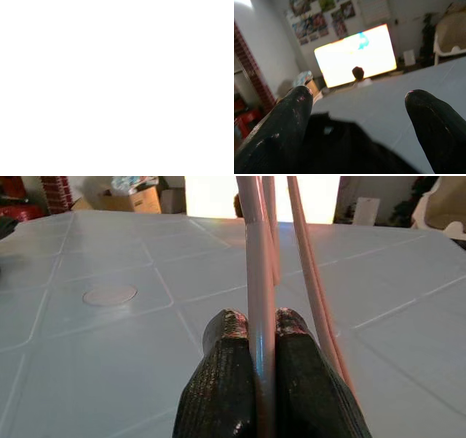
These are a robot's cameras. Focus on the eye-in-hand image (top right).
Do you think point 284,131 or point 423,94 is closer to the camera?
Point 284,131.
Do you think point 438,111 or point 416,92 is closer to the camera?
Point 438,111.
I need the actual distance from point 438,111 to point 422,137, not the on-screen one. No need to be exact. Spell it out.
Two centimetres.
